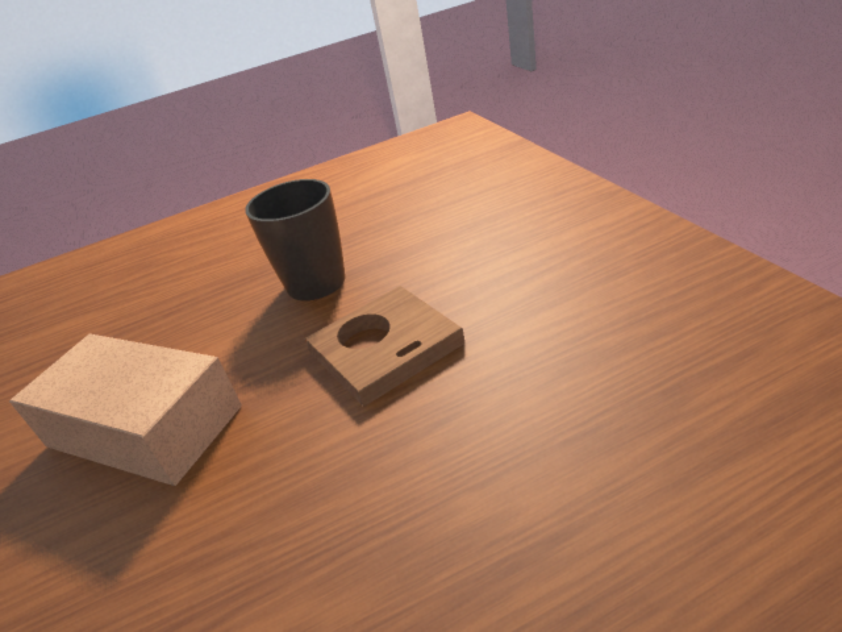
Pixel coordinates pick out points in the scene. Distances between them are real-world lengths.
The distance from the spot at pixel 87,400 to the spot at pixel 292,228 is 15.6 centimeters.
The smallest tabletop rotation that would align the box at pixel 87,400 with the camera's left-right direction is 23 degrees.
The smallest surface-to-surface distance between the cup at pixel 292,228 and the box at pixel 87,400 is 9.5 centimeters.
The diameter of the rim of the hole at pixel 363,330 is 3.4 centimeters.
